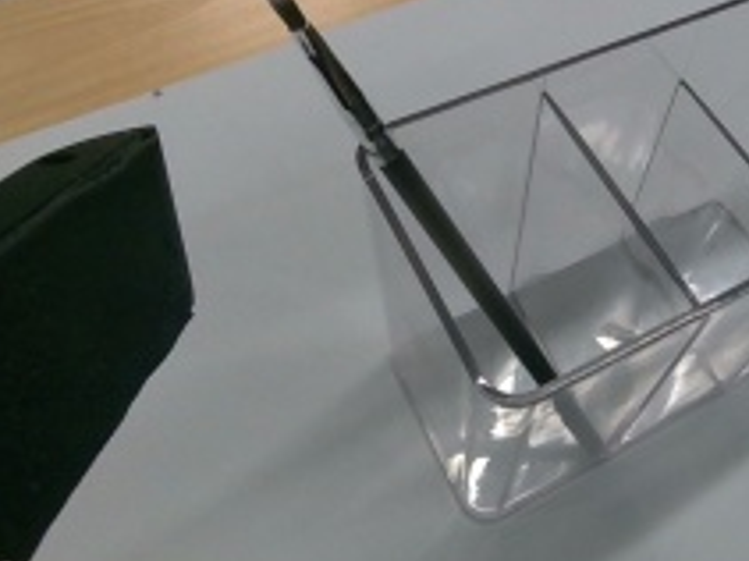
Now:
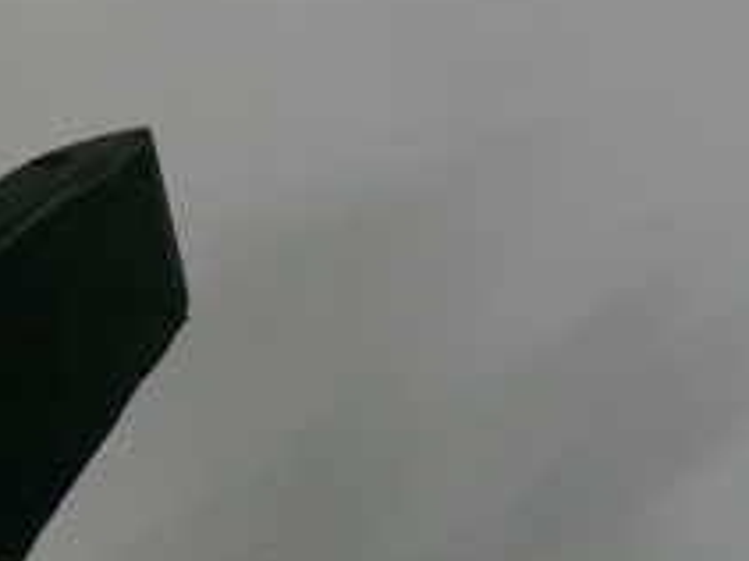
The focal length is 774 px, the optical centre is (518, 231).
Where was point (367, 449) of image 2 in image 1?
out of view
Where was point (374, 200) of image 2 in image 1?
out of view
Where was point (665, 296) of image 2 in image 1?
out of view
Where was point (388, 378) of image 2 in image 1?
out of view
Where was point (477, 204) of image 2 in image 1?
out of view
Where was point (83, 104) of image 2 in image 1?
out of view
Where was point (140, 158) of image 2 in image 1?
on the gripper
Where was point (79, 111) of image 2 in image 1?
out of view
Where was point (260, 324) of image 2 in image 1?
out of view
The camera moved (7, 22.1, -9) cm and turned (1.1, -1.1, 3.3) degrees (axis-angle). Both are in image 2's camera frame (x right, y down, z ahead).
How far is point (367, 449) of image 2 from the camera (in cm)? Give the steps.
Same point in image 1: out of view, so can't triangulate
Estimated depth ≈ 17.5 cm
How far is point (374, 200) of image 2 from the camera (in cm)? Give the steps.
Same point in image 1: out of view, so can't triangulate
Estimated depth ≈ 21.4 cm
